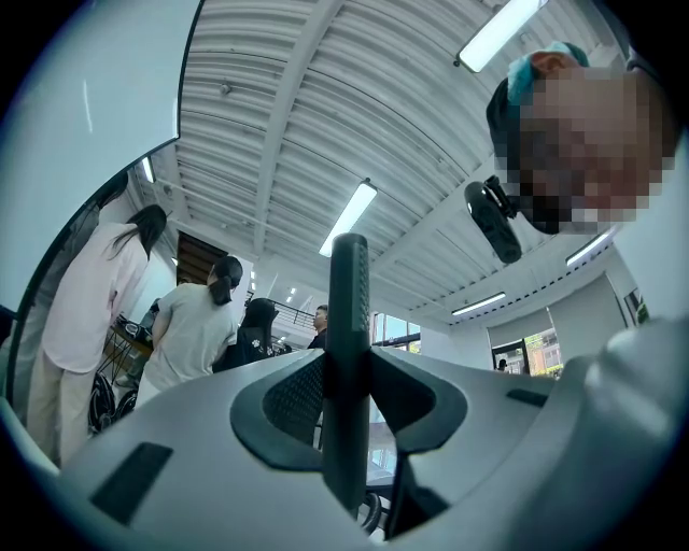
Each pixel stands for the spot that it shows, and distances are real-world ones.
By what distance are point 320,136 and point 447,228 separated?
1767mm

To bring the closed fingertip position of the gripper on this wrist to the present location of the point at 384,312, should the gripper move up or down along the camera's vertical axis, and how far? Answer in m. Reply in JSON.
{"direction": "down", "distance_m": 0.829}

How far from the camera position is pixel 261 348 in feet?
2.750

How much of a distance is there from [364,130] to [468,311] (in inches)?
172.43

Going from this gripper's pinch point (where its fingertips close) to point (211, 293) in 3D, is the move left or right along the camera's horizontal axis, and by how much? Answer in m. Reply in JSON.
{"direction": "left", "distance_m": 0.633}

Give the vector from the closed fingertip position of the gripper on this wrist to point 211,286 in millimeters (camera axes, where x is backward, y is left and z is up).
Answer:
(-535, 641, -13)

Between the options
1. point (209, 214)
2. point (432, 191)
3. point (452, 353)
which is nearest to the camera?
point (432, 191)

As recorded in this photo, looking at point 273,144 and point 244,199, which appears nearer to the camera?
point 273,144

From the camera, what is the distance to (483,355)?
121.04 inches

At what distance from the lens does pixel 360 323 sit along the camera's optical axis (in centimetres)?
10.3

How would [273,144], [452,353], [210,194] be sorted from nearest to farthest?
[273,144], [210,194], [452,353]

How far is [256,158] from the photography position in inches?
57.53

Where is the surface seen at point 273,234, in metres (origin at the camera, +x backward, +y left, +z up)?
(-2.438, 1.126, 0.623)

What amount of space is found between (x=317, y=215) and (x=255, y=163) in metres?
0.977

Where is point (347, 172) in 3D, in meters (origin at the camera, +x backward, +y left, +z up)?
(-1.495, -0.028, 1.021)

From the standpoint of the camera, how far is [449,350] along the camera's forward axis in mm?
3901

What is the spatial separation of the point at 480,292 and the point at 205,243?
18.357ft

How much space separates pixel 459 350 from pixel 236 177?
599.6 cm

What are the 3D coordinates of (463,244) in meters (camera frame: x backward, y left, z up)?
(-1.936, -1.646, 0.390)

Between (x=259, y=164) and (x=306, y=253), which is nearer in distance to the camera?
(x=259, y=164)

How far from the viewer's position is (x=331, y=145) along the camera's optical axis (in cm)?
129.5

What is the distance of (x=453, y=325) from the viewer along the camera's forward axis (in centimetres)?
412.3

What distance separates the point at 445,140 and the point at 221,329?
6.905 feet

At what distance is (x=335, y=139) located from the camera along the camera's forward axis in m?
1.239

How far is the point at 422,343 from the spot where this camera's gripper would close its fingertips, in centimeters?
567.4

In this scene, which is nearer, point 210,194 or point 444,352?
point 210,194

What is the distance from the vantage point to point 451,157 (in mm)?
1153
